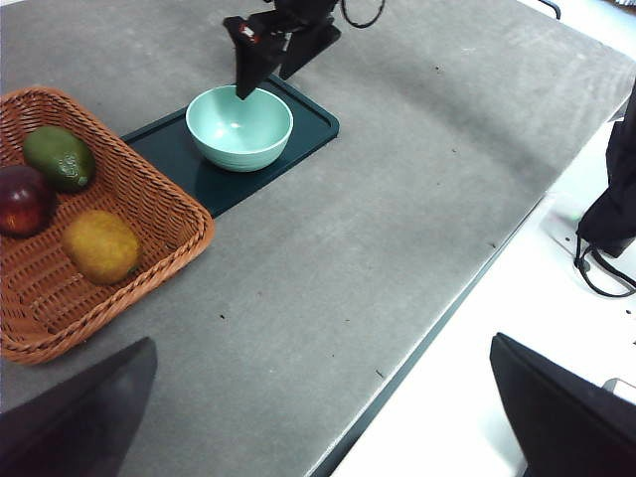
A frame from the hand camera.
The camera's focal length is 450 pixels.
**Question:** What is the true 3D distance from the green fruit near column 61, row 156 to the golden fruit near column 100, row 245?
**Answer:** about 11.8 cm

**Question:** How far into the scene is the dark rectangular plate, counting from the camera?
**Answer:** about 61.2 cm

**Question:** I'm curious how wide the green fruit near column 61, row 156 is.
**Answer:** about 4.9 cm

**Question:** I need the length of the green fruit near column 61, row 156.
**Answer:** about 7.6 cm

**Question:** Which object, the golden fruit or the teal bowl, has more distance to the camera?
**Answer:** the teal bowl

